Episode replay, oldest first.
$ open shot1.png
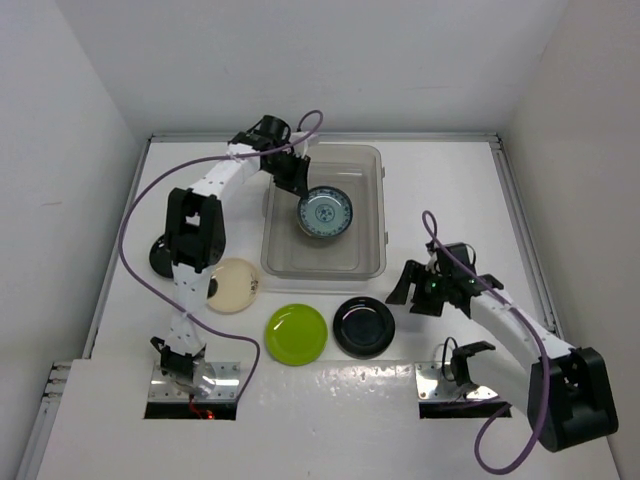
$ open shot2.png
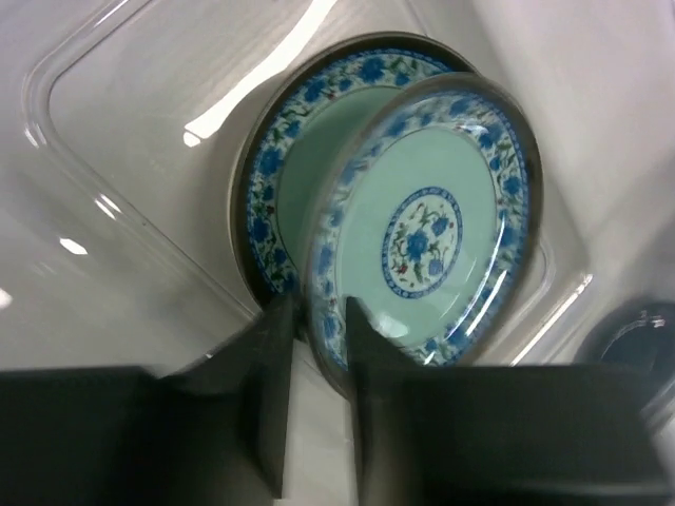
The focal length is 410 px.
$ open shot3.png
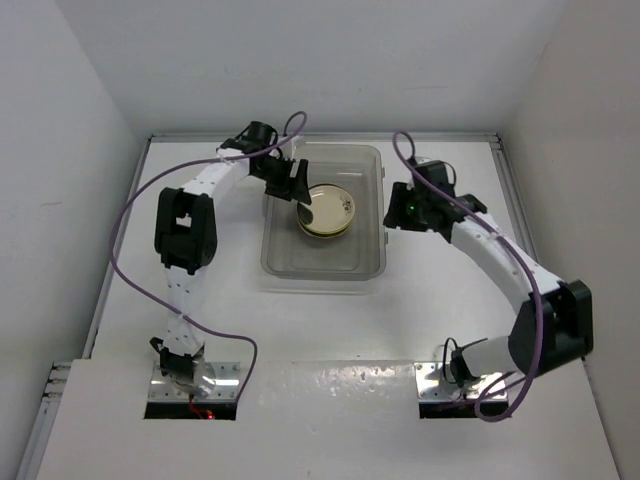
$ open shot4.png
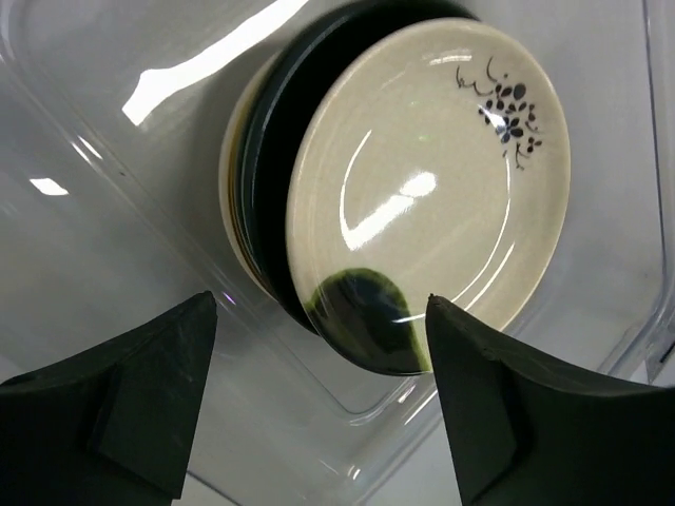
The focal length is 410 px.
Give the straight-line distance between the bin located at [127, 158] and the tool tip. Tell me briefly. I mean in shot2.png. 11.3 cm.
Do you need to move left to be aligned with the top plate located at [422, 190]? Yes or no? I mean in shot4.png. No
